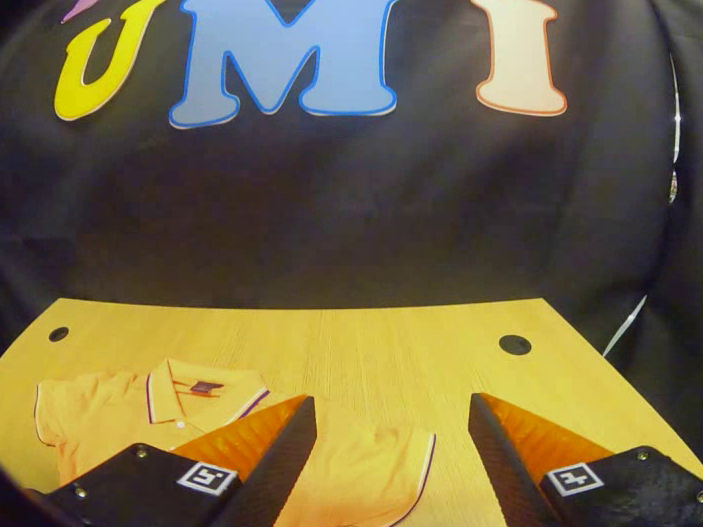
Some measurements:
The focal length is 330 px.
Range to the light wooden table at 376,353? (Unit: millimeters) Looks like 443 millimeters.
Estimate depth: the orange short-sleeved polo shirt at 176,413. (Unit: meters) 0.31 meters, roughly.
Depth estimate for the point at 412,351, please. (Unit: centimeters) Looks like 44 centimeters.
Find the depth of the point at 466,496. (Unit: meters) Roughly 0.20 meters from the viewpoint.
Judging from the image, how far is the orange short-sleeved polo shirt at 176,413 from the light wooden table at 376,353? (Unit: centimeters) My estimate is 29 centimeters.
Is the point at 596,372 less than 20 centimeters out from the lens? No
